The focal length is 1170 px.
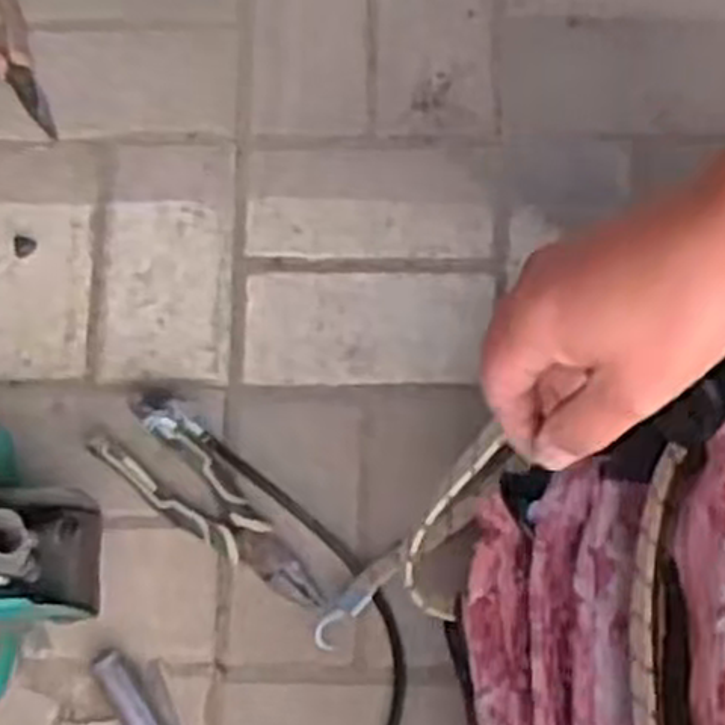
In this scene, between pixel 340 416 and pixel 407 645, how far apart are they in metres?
0.171

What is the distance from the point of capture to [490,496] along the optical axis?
27.62 inches

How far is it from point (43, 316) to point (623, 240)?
0.566m

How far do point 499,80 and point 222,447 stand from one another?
353 mm

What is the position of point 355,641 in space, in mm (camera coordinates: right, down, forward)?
(-5, 188, 773)

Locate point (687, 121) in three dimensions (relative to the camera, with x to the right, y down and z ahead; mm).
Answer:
(242, -176, 885)

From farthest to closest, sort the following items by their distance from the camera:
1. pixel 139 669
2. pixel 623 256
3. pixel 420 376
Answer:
pixel 420 376, pixel 139 669, pixel 623 256

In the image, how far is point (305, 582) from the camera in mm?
780

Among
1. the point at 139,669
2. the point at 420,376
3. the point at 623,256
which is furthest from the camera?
the point at 420,376

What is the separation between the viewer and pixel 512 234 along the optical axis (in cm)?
86.9

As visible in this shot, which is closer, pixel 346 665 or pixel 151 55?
pixel 346 665

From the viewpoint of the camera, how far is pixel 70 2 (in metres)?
0.934

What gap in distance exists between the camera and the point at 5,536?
25.51 inches

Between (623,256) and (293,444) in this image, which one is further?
(293,444)

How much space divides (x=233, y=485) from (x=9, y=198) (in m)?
0.283

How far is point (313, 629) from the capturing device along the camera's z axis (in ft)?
2.532

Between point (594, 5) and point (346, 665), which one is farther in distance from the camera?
point (594, 5)

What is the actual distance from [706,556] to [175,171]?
19.81 inches

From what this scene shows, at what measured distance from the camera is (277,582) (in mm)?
782

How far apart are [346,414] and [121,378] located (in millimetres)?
162

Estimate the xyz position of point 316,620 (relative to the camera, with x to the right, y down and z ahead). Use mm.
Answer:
(-31, 174, 773)

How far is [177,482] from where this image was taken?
800mm

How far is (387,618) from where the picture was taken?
0.778 m
